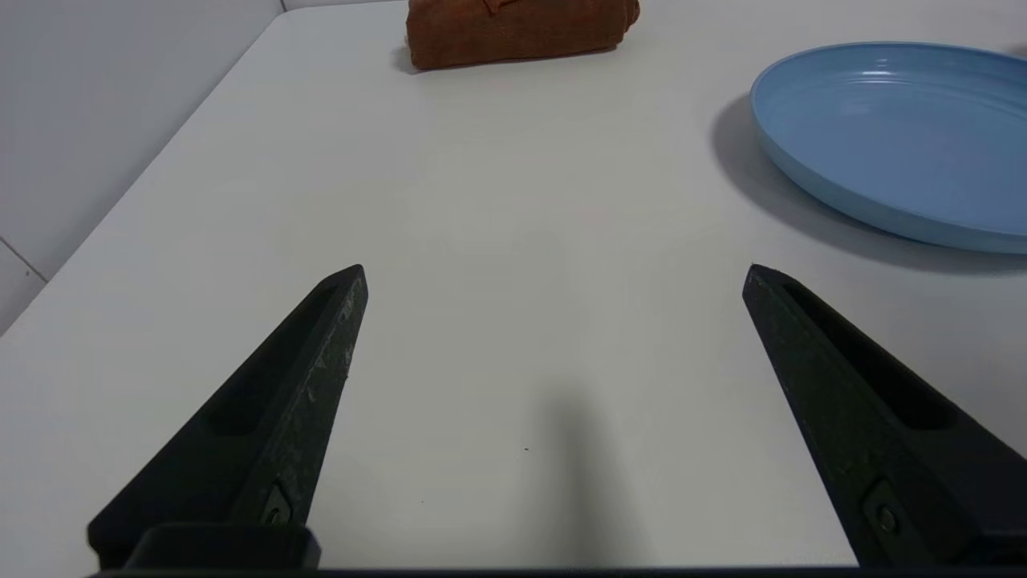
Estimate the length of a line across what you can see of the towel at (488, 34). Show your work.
Real size ~ 16.7 cm
Edges: (407, 34), (623, 34)
Size in the image = 623 - 407 = 216 px
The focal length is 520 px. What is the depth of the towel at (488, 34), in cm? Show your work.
Distance = focal length * real size / size in the image = 520 * 16.7 / 216 = 40.2 cm
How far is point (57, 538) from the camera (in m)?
0.17
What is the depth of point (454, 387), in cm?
20.5
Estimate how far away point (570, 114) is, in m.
0.35
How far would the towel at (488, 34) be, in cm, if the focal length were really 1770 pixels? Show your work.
Distance = focal length * real size / size in the image = 1770 * 16.7 / 216 = 136.8 cm
